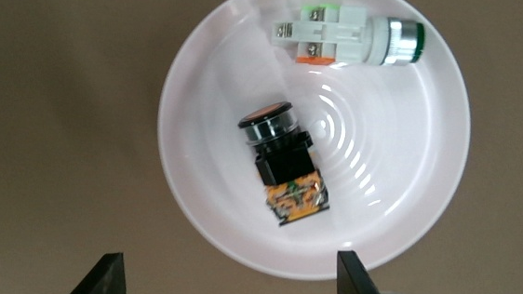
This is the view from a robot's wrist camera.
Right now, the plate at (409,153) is 130 mm from the gripper tips.
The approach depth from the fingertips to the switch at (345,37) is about 39 mm.
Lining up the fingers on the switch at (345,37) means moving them 60 mm right and 103 mm up.
